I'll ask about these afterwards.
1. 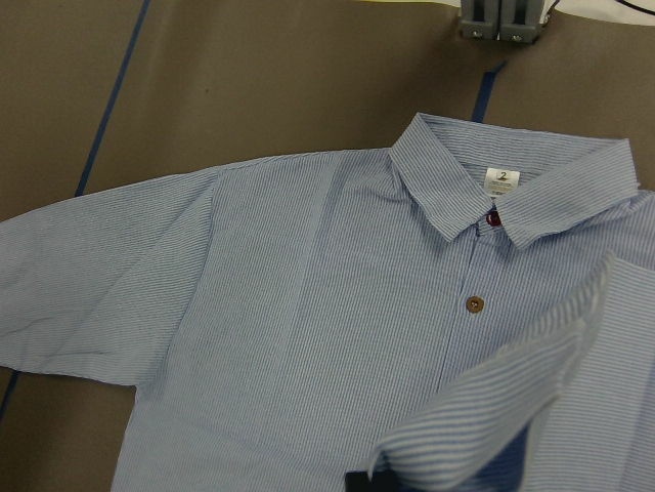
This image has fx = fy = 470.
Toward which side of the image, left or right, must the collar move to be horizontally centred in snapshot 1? left
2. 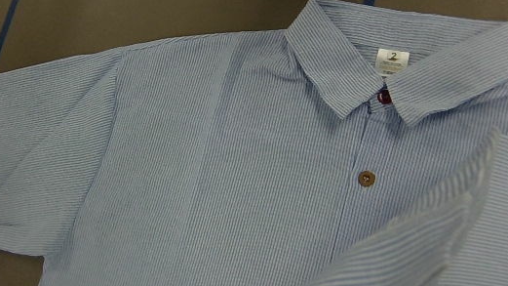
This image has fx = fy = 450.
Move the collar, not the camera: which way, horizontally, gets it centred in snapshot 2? left
